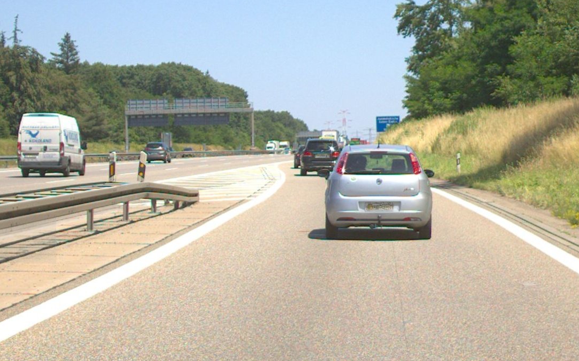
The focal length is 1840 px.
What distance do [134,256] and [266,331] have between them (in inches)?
363

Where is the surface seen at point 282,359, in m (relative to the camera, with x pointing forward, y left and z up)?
(12.65, 0.05, -1.22)

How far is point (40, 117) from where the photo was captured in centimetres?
7820

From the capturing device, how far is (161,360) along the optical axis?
41.2 feet

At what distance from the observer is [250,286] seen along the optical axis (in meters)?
18.9

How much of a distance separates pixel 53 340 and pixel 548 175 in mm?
40402

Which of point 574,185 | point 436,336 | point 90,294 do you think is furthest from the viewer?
point 574,185

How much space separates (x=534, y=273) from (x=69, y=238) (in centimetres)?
903

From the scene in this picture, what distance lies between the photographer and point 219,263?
22.5 meters

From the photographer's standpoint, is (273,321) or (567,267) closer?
(273,321)

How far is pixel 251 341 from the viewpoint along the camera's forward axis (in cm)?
1386

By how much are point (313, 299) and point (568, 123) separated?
49270 millimetres

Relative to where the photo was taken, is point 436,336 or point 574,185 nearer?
point 436,336

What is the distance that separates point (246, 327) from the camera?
48.7ft

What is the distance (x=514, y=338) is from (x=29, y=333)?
3761 millimetres

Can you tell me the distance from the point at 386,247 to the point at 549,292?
748cm

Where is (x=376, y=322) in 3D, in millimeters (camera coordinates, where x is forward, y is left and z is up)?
(15292, -728, -1175)

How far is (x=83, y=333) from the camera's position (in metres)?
14.4

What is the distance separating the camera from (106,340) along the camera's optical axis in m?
13.9

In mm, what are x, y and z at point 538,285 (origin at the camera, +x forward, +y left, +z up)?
(19264, -2614, -1101)

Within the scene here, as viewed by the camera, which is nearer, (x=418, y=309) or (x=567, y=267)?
(x=418, y=309)

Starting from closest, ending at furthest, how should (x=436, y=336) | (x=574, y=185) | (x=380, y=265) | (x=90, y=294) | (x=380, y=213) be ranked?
(x=436, y=336), (x=90, y=294), (x=380, y=265), (x=380, y=213), (x=574, y=185)

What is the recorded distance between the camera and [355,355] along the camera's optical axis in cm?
1311
